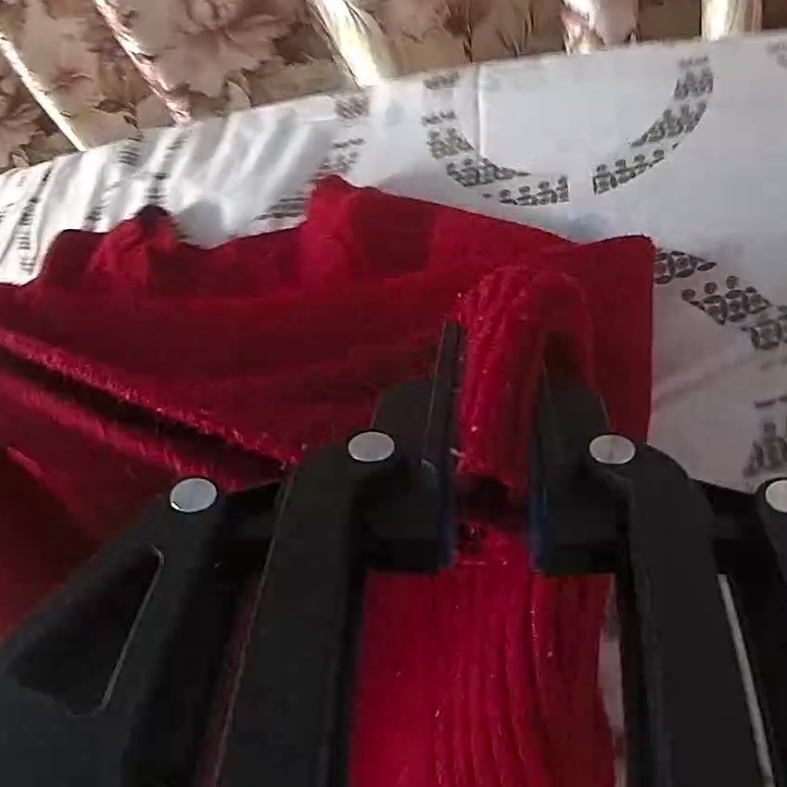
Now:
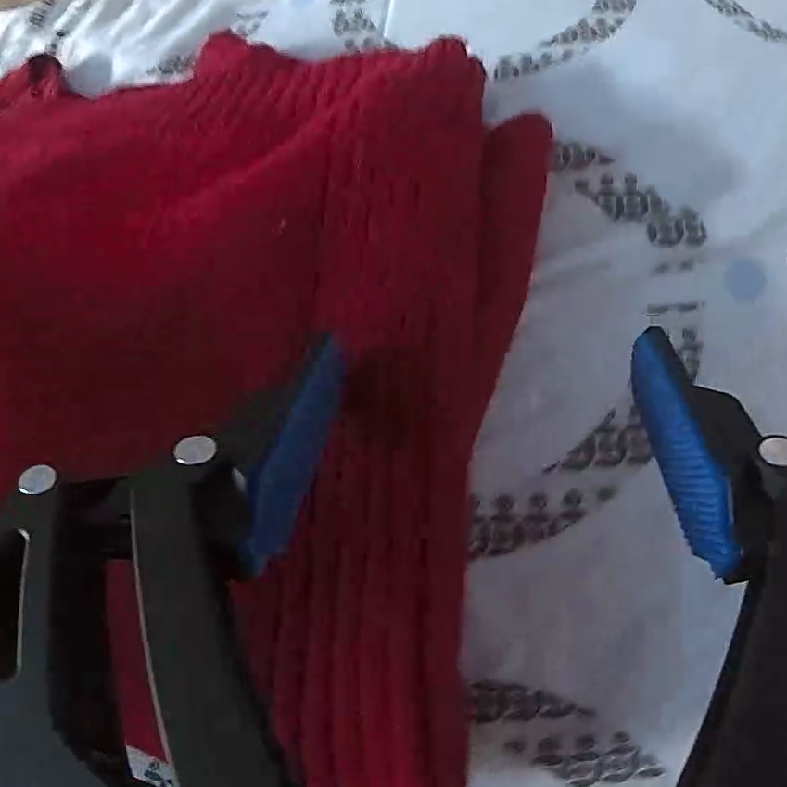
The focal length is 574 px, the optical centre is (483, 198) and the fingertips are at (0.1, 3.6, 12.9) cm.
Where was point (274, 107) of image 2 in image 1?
[397, 257]
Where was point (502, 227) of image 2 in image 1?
[621, 357]
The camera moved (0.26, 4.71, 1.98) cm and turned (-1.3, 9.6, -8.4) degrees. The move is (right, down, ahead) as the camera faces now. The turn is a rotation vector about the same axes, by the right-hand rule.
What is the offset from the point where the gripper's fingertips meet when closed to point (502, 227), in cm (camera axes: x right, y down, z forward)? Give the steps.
In image 1: (621, 357)
Lens distortion: too large to triangulate
Estimated depth ~ 17.3 cm
Right of the camera = (x - centre x) * depth / focal length = (502 - 483) * 17.3 / 574 = 0.6 cm
Down from the camera = (y - centre y) * depth / focal length = (227 - 198) * 17.3 / 574 = 0.9 cm
From the fingertips = (right, down, depth) - fingertips = (0.6, 0.9, 17.3) - (0.1, 3.6, 12.9) = (0.5, -2.7, 4.4) cm
Between the fingers? no
